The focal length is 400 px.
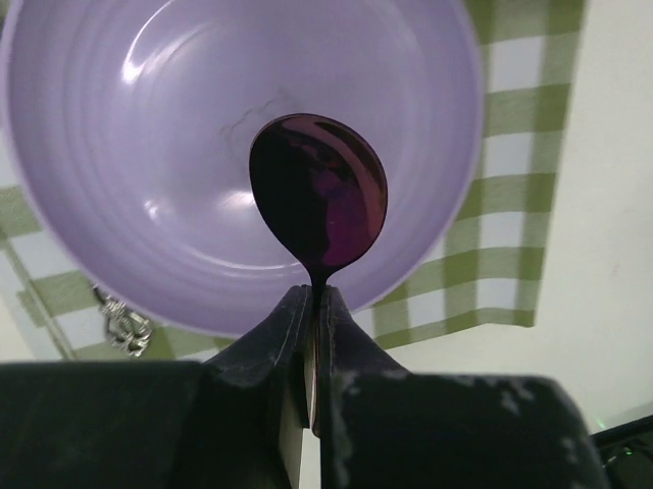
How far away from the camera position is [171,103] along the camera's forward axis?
174 millimetres

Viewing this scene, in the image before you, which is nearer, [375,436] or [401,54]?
[375,436]

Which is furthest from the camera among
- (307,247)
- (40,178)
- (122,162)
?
(122,162)

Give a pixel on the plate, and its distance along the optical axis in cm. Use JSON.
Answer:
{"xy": [154, 153], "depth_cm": 18.2}

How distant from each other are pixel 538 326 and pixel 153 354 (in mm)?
274

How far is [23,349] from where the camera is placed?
0.718ft

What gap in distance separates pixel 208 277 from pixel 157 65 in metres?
0.105

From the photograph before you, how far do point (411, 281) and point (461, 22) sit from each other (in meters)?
0.147

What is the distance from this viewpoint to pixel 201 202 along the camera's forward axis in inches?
7.78

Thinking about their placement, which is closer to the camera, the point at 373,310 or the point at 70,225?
the point at 70,225

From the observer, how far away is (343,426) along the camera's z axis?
3.1 cm

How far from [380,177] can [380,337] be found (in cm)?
17.0

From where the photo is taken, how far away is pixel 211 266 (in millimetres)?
214

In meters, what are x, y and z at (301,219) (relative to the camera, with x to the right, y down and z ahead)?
(-0.009, -0.009, 0.127)

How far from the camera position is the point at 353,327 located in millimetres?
100

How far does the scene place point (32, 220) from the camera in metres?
0.188

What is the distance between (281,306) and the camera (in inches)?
4.61

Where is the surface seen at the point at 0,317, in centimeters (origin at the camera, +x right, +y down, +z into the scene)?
(-17.4, 3.6, 20.7)
